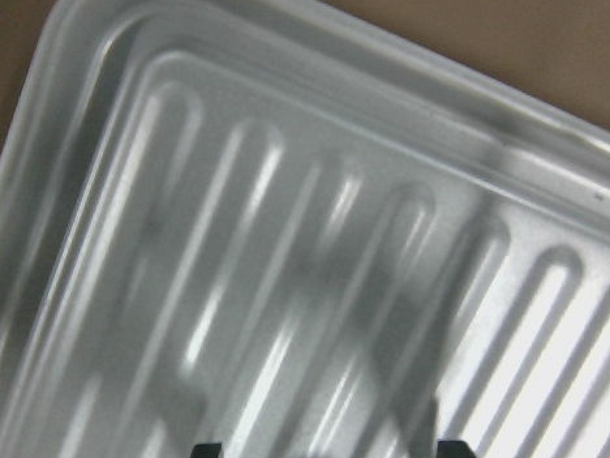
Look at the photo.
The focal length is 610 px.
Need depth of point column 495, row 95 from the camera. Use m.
I'd say 0.139 meters.
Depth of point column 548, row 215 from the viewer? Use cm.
The depth is 15.0 centimeters.
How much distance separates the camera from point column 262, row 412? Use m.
0.155 meters from the camera.
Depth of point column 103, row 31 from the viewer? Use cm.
Depth: 13.4 centimeters.
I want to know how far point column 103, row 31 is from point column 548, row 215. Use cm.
About 11.2 centimeters apart.
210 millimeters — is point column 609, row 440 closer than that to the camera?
Yep
